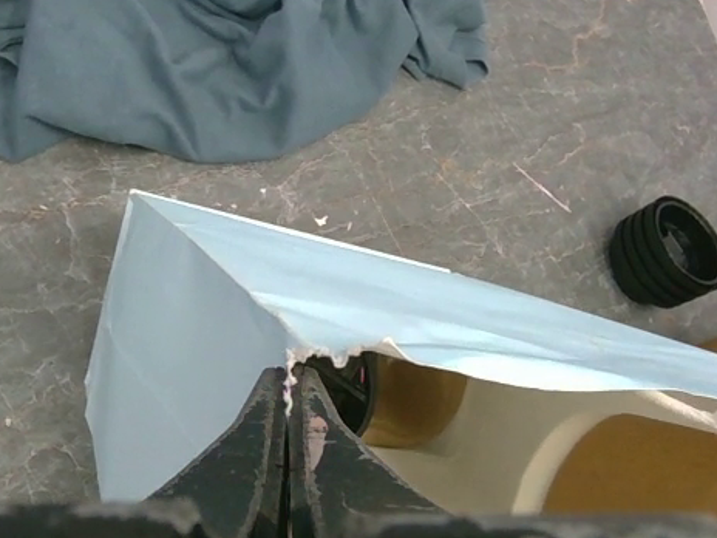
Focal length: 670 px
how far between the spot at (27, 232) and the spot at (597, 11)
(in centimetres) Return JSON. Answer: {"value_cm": 63.7}
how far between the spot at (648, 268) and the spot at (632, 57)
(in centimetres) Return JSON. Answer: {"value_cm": 28.8}
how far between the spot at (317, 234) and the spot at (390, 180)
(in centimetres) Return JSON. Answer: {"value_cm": 8.6}
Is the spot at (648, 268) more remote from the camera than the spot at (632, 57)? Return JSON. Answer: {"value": false}
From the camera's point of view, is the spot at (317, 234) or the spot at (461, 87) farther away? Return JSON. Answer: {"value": "spot at (461, 87)"}
